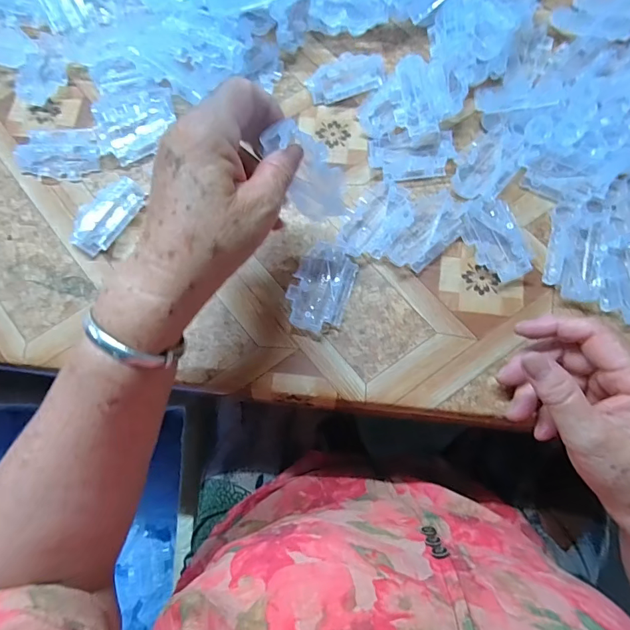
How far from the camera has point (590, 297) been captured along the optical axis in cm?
30.3

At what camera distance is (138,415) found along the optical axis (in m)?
0.228

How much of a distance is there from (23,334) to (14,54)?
0.868 feet

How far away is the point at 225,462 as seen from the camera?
443 millimetres

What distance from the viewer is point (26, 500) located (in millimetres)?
215

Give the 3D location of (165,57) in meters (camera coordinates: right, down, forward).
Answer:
(-0.127, -0.220, 0.355)

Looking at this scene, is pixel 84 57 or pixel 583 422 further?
pixel 84 57

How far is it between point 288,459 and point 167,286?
0.280 m

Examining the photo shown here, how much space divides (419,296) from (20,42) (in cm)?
42.9

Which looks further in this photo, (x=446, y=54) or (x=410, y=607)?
(x=446, y=54)

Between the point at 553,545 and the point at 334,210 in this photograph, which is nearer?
the point at 334,210

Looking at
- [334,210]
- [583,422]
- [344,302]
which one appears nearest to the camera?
[583,422]

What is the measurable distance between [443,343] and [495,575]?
5.91 inches

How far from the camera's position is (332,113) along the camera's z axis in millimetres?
370

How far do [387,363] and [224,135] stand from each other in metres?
0.189

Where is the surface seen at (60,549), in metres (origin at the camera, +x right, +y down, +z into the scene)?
(-0.140, 0.129, 0.228)

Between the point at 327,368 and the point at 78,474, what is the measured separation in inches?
6.61

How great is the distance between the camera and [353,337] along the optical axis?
0.316 meters

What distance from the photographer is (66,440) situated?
0.710 ft

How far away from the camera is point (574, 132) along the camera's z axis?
33.6cm

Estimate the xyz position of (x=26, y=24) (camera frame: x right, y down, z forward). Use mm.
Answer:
(-267, -270, 386)

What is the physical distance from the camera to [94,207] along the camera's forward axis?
0.346 m

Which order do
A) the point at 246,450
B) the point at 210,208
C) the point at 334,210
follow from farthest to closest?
the point at 246,450, the point at 334,210, the point at 210,208
